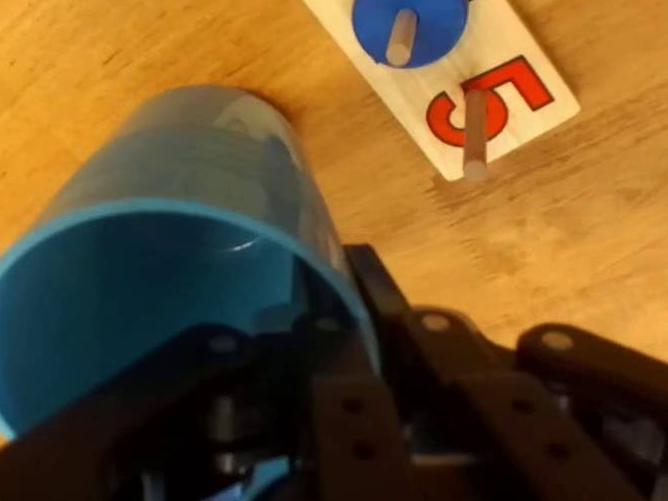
(1) From where the camera stands, is the wooden number board at column 493, row 37 or point column 527, row 308 closer?
Solution: The wooden number board at column 493, row 37
(2) Of the blue cup at column 192, row 166 and the blue disc at column 412, row 10, which one is farther from the camera?
Solution: The blue disc
(3) Now find how far the blue disc at column 412, row 10 is from the blue cup at column 192, row 166. In meters, please.
Solution: Approx. 0.138 m
(4) I want the depth gap: how far behind point column 109, row 429 is point column 332, row 136? In meters, please.
Solution: Approx. 0.208 m
(5) Tell me the distance from the viewpoint to point column 564, row 74. In meters, please.
Solution: Approx. 0.277 m
(6) What depth does the camera see point column 428, row 164 at? In meters, please.
Solution: Approx. 0.306 m
